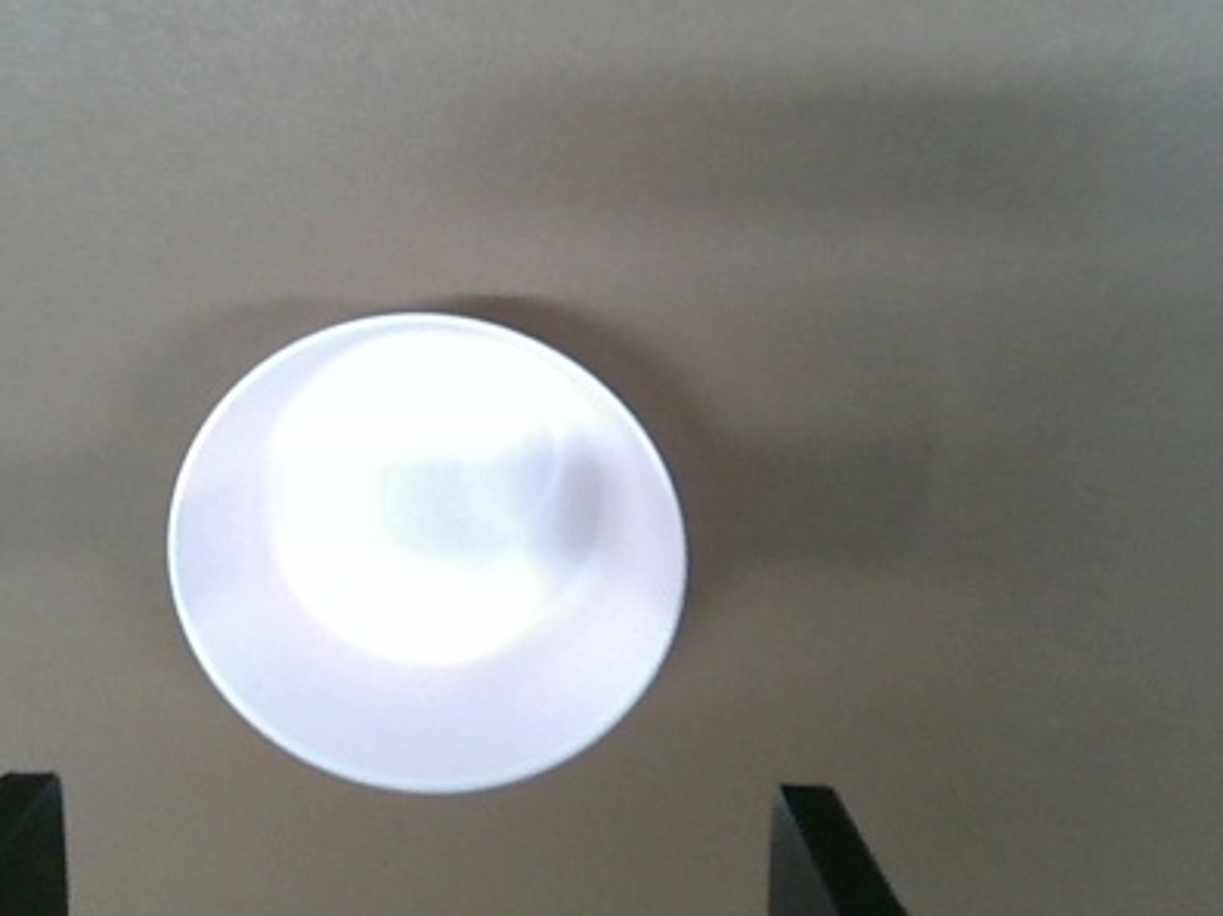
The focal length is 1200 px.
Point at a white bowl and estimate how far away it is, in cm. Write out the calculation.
Pixel: (428, 533)
Edge pixels: (168, 552), (682, 552)
Span in the image = 682 − 168 = 514 px
True span ≈ 12.3 cm
Distance from the camera = focal length × true span ÷ span in the image = 1200 × 12.3 ÷ 514 = 28.7 cm
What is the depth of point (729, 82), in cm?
28.6
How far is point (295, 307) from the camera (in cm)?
30.6
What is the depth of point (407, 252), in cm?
30.0
